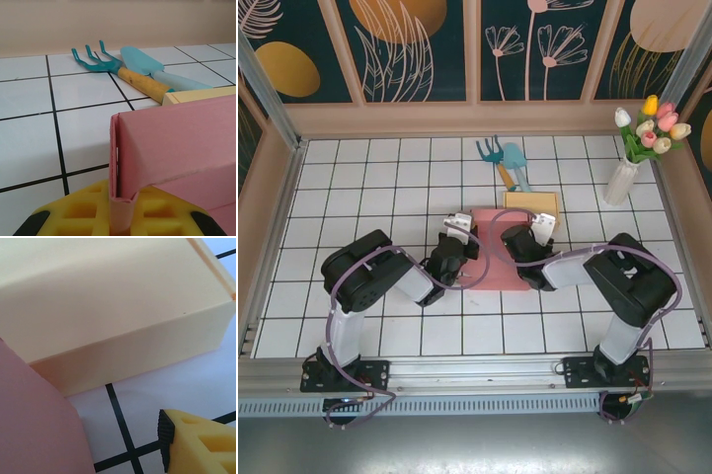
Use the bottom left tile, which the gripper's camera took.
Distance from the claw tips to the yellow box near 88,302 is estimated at 54 mm.
